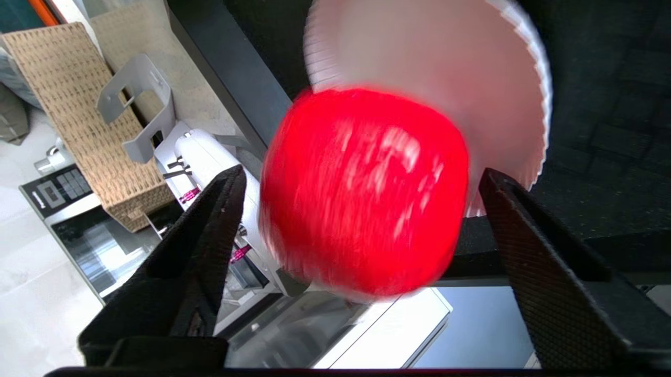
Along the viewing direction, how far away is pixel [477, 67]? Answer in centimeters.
around 11.3 cm
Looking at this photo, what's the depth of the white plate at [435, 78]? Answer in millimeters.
around 127 mm
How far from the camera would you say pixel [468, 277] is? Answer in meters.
around 0.169 m
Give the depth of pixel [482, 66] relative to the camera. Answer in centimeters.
around 11.2 cm
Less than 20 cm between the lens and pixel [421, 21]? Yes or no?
yes
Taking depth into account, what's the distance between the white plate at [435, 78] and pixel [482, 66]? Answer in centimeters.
around 1.9 cm
